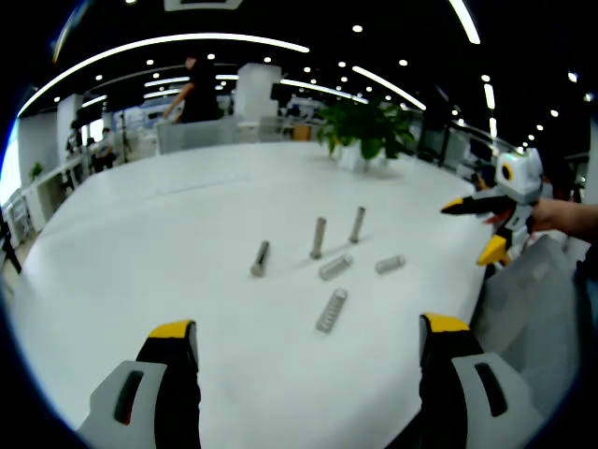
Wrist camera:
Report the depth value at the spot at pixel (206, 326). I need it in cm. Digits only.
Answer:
15.8
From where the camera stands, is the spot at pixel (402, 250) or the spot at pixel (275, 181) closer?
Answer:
spot at pixel (402, 250)
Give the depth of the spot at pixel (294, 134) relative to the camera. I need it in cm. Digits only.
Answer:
378.6
